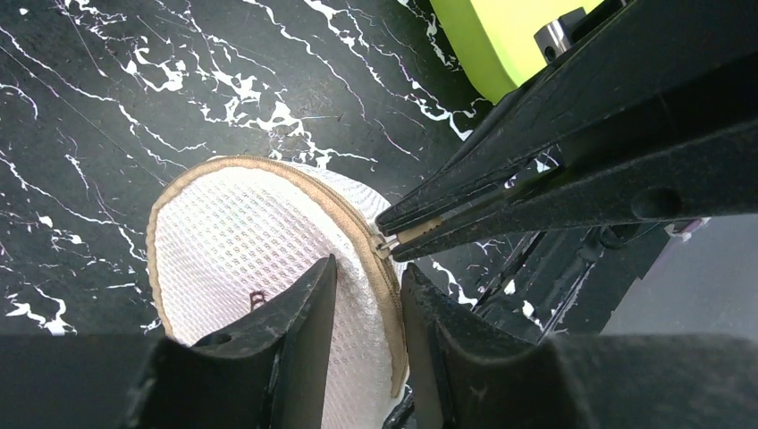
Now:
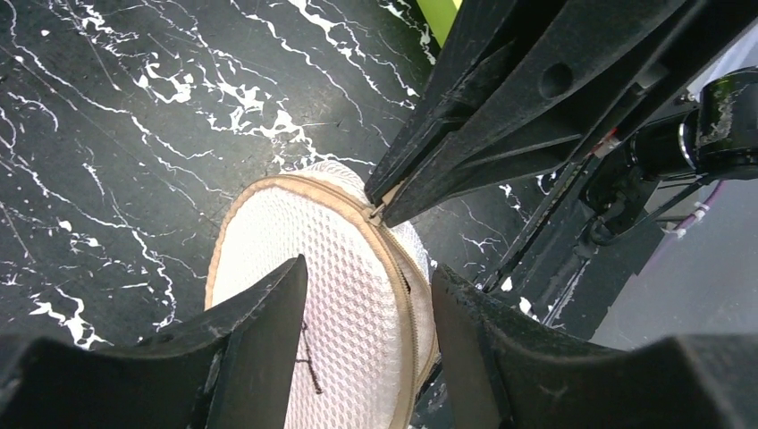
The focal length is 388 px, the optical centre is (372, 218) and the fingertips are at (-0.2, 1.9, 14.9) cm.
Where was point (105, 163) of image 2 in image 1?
[89, 154]
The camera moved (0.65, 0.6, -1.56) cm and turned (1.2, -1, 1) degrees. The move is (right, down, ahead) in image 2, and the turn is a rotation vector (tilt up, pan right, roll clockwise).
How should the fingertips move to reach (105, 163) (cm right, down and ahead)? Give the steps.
Match in image 1: (89, 154)
Lens distortion: small
Without the rotation = (89, 154) rotated by (-1.2, 1, -1) degrees = (99, 168)
Shift in x = 99 − 105 = -6 px, too small to triangulate
Estimated depth ≈ 29.4 cm
Right of the camera ≈ -20.5 cm
Down from the camera ≈ -4.2 cm
From the fingertips = (right, down, depth) − fingertips = (-20.5, -4.2, 29.4) − (-0.2, 1.9, 14.9) = (-20.3, -6.1, 14.5) cm
If I closed now, would that point be between the fingertips? no
